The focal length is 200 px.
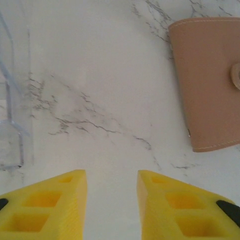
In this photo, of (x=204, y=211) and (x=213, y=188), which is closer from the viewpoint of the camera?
(x=204, y=211)

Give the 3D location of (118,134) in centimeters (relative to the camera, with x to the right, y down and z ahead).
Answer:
(-0.1, 1.1, 15.5)

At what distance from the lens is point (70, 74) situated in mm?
147

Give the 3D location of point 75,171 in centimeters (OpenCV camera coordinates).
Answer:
(-2.0, 2.3, 8.7)

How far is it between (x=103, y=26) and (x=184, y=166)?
0.13 meters

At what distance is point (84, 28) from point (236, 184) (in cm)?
19.0

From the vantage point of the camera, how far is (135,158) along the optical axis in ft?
0.52

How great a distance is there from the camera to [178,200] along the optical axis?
73 mm

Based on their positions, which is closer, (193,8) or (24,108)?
(24,108)

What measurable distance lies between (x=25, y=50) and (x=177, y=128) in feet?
0.44

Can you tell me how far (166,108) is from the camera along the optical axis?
0.17 m

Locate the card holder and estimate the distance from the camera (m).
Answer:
[218,82], 0.157 m

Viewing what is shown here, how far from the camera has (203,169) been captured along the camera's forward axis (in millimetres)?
174

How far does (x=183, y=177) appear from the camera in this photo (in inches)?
6.63

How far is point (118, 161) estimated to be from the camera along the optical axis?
154 mm

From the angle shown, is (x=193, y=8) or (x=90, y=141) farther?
(x=193, y=8)

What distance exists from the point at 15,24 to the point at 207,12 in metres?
0.17

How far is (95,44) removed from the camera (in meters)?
0.15
